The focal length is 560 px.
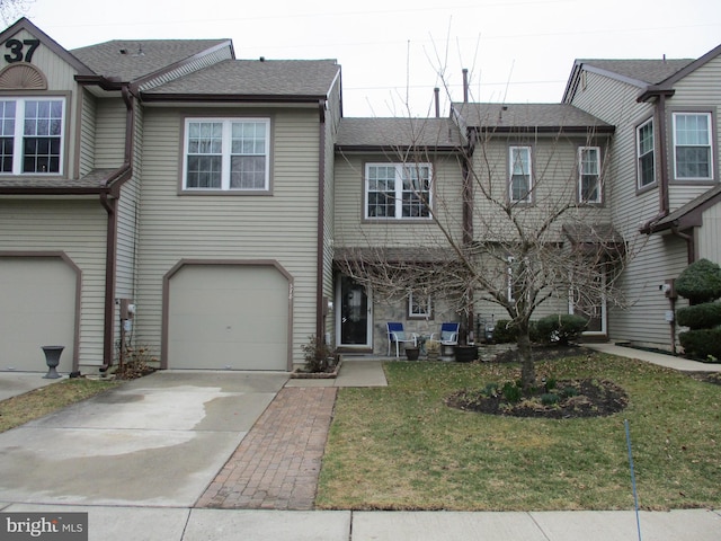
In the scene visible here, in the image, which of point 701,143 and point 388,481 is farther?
point 701,143

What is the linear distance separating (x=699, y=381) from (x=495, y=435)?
4701 millimetres

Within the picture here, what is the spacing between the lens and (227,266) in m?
12.3

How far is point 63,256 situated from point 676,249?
12.9 m

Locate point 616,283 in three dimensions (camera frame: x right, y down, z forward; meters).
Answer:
(6.96, 0.35, 15.28)

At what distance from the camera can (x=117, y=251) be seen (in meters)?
11.2

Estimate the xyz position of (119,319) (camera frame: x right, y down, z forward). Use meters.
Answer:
(-4.83, 0.98, 11.30)

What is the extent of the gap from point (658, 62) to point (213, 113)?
1295cm

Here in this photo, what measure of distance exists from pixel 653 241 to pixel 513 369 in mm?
4665

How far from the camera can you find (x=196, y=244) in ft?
40.0

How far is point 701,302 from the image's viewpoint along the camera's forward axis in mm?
11297

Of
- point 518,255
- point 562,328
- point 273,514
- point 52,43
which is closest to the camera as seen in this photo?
point 273,514

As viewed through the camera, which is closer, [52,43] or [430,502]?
[430,502]

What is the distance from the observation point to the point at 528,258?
8242 mm

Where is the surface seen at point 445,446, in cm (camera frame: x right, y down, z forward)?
(95, 196, 626)

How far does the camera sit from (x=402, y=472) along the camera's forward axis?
5.46m

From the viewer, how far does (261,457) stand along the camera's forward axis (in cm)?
605

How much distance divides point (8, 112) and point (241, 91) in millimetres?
4669

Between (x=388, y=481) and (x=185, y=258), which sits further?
(x=185, y=258)

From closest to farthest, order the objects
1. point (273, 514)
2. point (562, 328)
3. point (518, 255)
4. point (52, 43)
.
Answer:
point (273, 514)
point (518, 255)
point (52, 43)
point (562, 328)

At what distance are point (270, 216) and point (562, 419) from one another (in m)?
7.44

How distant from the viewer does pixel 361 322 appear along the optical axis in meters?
15.4

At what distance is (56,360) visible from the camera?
10.7 meters
